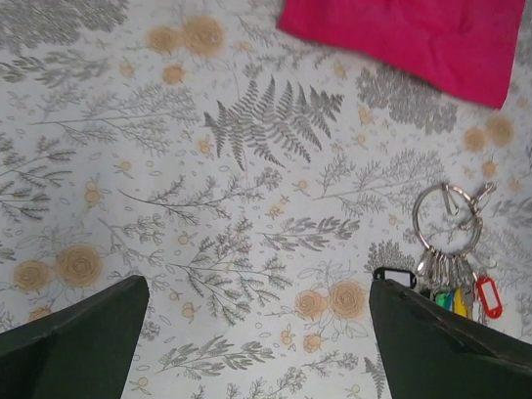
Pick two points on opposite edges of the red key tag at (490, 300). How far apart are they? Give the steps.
Physical size: about 4.8 cm
Edges: (482, 277), (496, 318)
Size in pixels = sqrt((496 - 482)^2 + (318 - 277)^2) = 43 px
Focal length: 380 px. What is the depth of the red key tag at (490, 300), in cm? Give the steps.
Depth = focal length * physical size / size in pixels = 380 * 4.8 / 43 = 42.4 cm
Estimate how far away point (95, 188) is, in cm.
35.6
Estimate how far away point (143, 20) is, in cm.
38.5
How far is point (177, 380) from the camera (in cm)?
35.0
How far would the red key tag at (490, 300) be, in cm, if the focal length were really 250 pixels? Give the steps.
Depth = focal length * physical size / size in pixels = 250 * 4.8 / 43 = 27.9 cm
